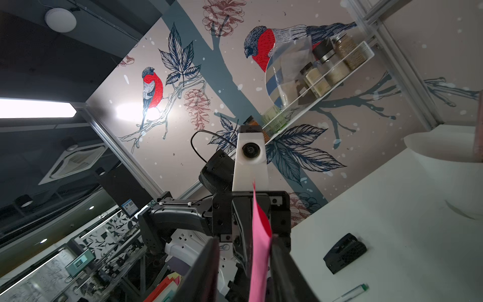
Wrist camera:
[request] Is the marker located at <363, 287> positioned less than 20 cm from the arm's fingertips?
[reply] No.
[request] Break down the path from the hand to the pink paper located at <260, 223> into its three gripper-frame parts. Give it in cm.
[reply] right 1.0; up 0.5; forward 1.0
